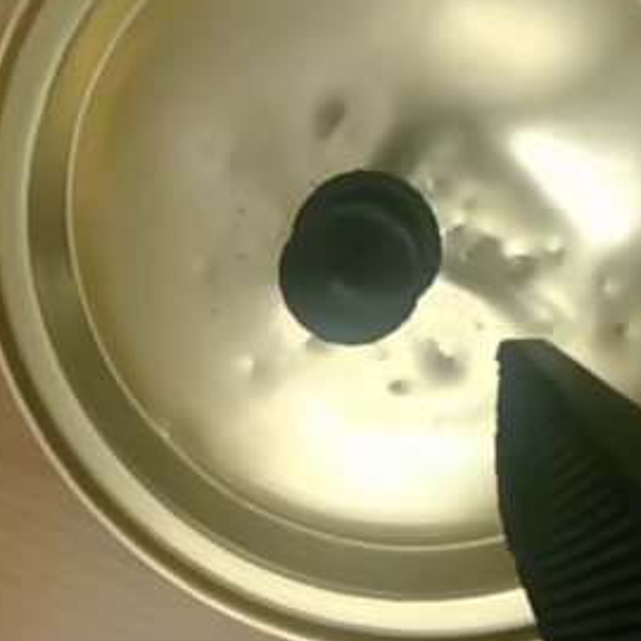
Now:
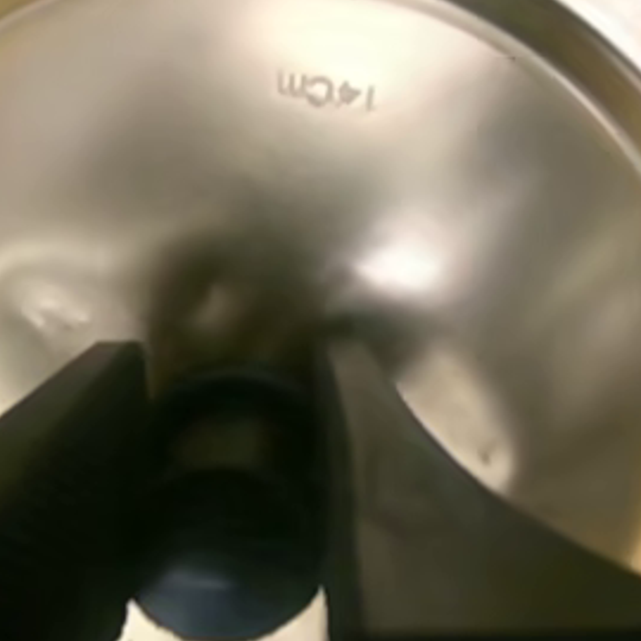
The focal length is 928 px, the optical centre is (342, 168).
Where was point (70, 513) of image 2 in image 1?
on the gripper
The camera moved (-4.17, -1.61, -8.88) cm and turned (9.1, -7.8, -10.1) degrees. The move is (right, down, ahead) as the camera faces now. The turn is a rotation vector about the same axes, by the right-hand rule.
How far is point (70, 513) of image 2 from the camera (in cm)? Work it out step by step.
Match in image 1: it moves with the camera, so can't triangulate
Estimated depth ≈ 9.5 cm
